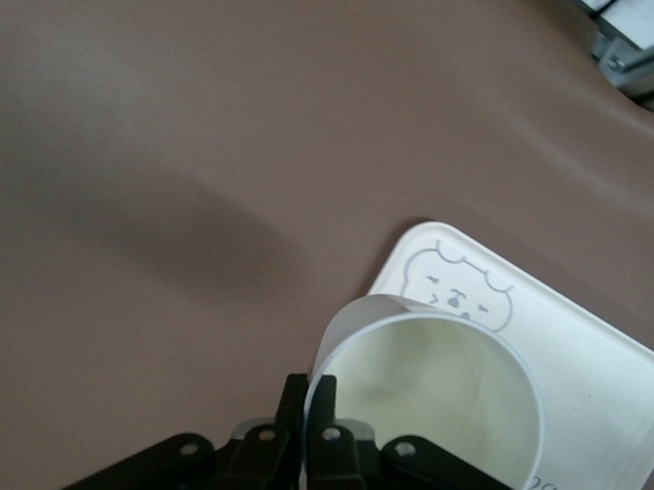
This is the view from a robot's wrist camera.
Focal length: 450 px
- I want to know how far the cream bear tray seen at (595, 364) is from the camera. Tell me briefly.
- Around 38.5 centimetres.
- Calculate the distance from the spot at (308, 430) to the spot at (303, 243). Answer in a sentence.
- It comes to 23.7 centimetres.
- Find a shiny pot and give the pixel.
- I'd need a view that shows the shiny pot, and this one doesn't.
